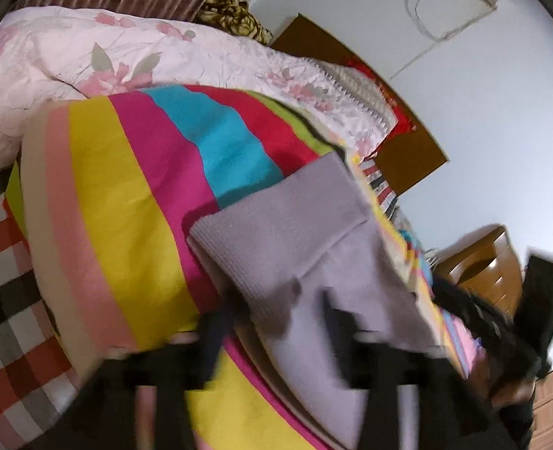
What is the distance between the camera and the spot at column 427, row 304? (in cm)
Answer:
Roughly 34.3 cm from the viewpoint.
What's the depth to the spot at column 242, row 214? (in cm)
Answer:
Roughly 13.1 cm.
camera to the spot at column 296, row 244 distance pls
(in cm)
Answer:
Roughly 14.1 cm.
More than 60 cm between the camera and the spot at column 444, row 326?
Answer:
no
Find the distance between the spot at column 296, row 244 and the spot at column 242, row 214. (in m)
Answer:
It's about 0.038 m.
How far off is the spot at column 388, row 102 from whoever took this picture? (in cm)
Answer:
Looks like 112.1 cm.
